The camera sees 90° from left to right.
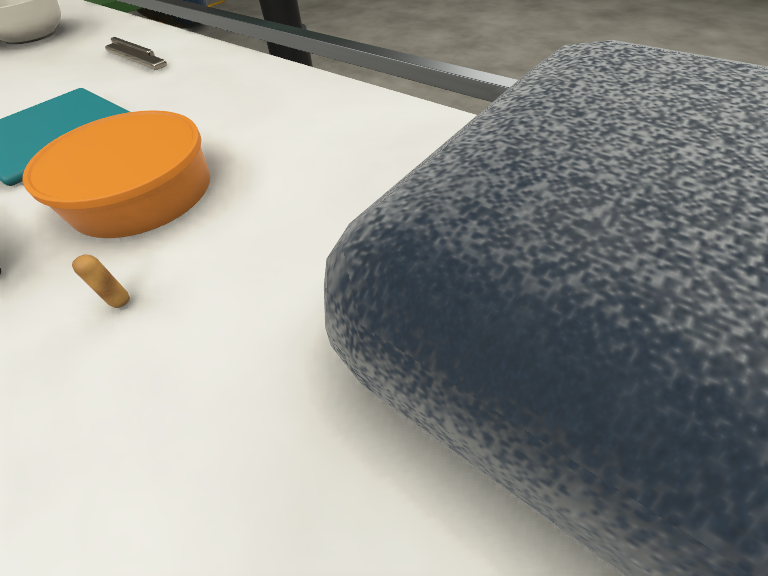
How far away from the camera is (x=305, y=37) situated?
678 mm

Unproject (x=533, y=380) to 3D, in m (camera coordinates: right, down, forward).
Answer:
(0.058, 0.036, 0.148)

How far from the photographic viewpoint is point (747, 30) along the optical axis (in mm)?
2594

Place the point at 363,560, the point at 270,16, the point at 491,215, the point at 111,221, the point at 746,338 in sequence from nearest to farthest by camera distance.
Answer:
the point at 746,338, the point at 491,215, the point at 363,560, the point at 111,221, the point at 270,16

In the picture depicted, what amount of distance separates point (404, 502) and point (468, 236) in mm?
166

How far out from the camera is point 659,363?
0.446ft

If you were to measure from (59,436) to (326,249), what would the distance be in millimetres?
247

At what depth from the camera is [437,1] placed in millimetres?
3348

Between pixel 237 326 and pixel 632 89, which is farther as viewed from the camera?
pixel 237 326

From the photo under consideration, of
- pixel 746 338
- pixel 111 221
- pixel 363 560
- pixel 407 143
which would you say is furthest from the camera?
pixel 407 143

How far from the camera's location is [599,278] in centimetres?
15.7

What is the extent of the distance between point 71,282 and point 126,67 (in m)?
0.546

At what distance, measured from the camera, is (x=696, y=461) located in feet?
0.409

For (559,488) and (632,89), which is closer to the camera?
(559,488)

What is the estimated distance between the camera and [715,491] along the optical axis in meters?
0.123

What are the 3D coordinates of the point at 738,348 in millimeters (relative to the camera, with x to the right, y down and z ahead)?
(124, 21, 134)

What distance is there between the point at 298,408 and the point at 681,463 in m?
0.219

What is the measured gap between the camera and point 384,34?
2910mm

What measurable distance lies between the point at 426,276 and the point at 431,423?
0.074 metres

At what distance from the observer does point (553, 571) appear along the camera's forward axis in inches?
8.22

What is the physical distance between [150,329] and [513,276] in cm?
30.3

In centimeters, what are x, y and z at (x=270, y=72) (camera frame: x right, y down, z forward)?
(-19.2, -36.5, 65.1)

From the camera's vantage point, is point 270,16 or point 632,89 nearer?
point 632,89
